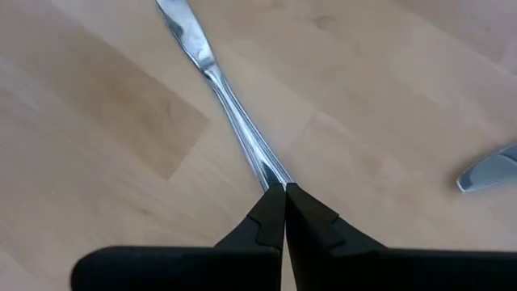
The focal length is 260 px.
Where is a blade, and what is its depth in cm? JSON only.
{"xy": [494, 170], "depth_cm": 15.1}
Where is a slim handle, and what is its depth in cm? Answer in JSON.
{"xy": [271, 174], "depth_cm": 15.8}
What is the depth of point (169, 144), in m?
0.16
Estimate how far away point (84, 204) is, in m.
0.16
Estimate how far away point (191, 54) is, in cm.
17.2
